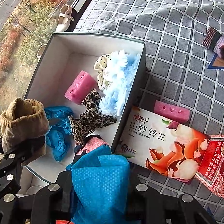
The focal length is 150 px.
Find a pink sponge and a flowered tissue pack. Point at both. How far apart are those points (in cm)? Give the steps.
Pink sponge: pixel (78, 87), depth ≈ 30.6 cm
Flowered tissue pack: pixel (164, 146), depth ≈ 22.4 cm
Gap across the image ≈ 18.7 cm
Depth gap = 30.6 − 22.4 = 8.2 cm
Distance = √(gap across the image² + depth gap²) = √(18.7² + 8.2²) = 20.4 cm
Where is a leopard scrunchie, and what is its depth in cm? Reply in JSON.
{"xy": [92, 117], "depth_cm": 29.0}
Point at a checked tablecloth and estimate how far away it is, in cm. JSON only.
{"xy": [181, 16], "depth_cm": 27.8}
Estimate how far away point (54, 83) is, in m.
0.359
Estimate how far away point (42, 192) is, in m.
0.074
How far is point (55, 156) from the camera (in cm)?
33.2
